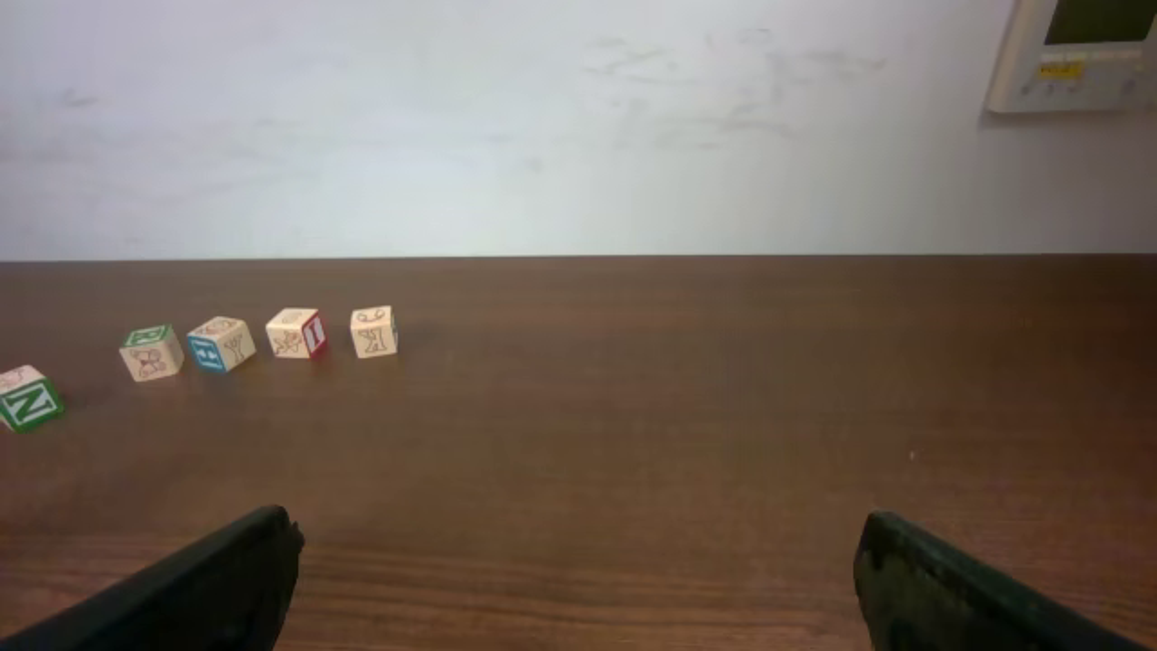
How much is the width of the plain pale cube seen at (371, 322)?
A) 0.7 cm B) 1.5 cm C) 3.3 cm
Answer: C
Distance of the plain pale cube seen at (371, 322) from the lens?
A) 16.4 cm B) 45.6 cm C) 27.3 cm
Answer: B
